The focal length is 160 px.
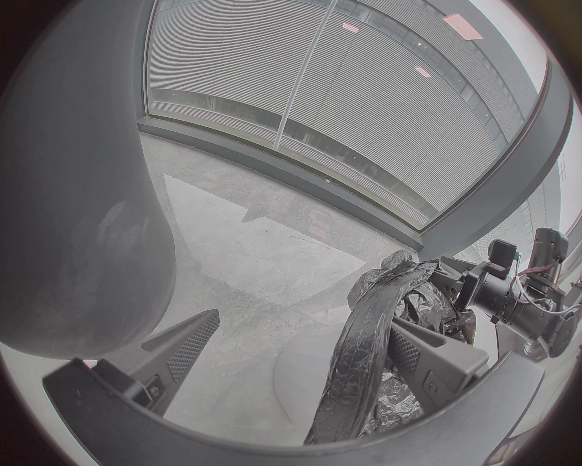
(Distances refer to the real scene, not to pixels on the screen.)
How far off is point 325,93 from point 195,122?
493 mm

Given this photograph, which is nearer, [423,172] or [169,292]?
[169,292]

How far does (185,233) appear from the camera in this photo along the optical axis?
12.33 inches

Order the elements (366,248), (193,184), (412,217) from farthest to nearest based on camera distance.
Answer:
(412,217), (366,248), (193,184)

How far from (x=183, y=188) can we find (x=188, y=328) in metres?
0.433

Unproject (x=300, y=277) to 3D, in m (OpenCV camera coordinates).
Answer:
(0.021, 0.099, 0.354)

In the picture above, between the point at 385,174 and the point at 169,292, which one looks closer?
the point at 169,292

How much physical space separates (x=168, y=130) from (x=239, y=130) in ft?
0.937

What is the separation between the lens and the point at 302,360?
251mm

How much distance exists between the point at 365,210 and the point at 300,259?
32.0 centimetres

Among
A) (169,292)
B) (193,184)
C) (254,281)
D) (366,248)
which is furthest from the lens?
(366,248)

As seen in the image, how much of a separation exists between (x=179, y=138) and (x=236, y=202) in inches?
15.08

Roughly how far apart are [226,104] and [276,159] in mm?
274

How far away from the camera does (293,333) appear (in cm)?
27.8

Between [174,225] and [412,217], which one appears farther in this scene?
[412,217]

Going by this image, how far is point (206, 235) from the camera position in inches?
12.92

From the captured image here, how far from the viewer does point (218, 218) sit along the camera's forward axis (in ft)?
1.190

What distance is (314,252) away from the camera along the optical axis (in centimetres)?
40.7

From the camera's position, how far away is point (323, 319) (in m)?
0.316

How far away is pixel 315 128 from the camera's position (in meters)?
0.441

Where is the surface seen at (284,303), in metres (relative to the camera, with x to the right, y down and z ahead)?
(-0.014, 0.143, 0.307)

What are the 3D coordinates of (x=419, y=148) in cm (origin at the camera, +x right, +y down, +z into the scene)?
(41.9, -28.0, 38.4)

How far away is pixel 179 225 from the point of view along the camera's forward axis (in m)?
0.317
